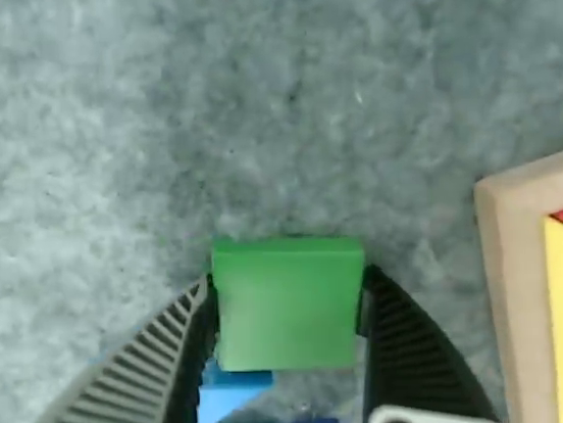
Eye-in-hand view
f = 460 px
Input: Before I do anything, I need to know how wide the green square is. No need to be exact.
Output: 4 centimetres
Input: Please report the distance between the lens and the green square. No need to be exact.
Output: 12 centimetres
